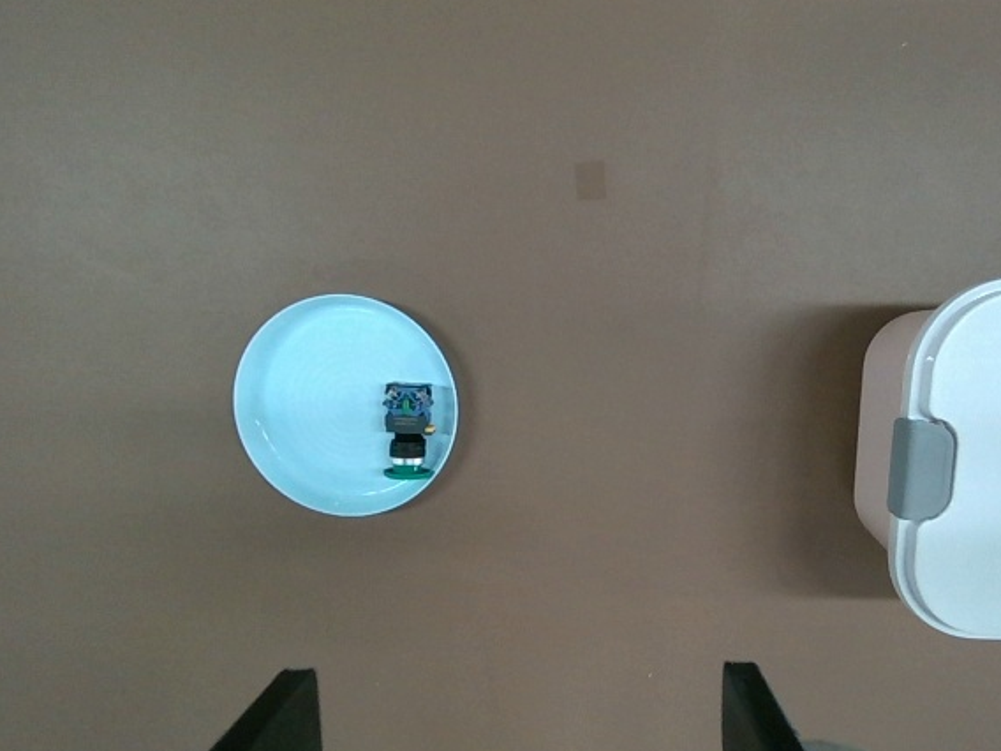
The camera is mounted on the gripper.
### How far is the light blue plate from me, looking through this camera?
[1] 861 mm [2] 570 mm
[2]

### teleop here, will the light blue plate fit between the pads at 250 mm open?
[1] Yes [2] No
[1]

